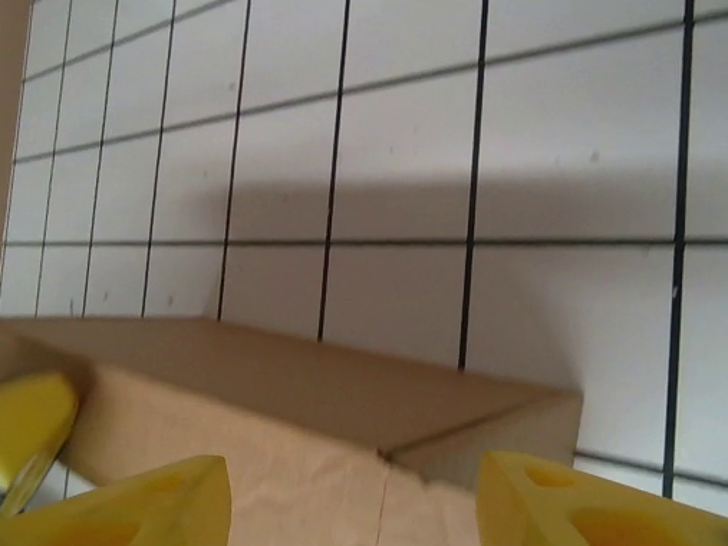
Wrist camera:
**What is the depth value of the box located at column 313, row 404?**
Somewhere near 0.196 metres.

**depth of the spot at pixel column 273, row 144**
Close to 0.408 metres.

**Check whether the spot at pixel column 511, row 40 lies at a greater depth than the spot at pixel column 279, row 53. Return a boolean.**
false

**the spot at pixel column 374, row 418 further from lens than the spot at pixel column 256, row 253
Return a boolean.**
false

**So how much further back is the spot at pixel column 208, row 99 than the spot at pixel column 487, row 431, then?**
Around 0.271 metres, I think.

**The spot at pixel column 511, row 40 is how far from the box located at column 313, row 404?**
Around 0.226 metres.

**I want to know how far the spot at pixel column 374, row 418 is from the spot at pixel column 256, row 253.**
Just about 0.247 metres.

